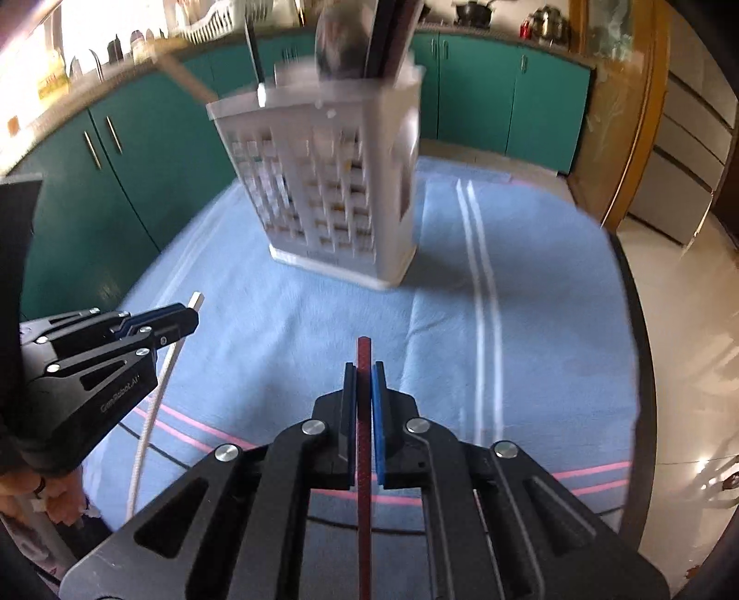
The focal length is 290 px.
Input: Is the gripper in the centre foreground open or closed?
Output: Closed on a thin stick
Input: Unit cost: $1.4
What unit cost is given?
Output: The unit cost given is $1.4.
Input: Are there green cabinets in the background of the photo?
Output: Yes, there are green cabinets in the background.
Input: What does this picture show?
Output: A black gripper holds a thin reddish stick over a table with a blue striped cloth and a pale perforated basket, while another black gripper is visible at the left, in a kitchen.
Input: Would you say the spot at pixel x=207, y=322 or the red chopstick near x=363, y=443 is farther from the camera?
Output: spot at pixel x=207, y=322
Input: What's the range from the camera to the spot at pixel x=250, y=330, in millimeters? Leave out the unit.
Output: 223
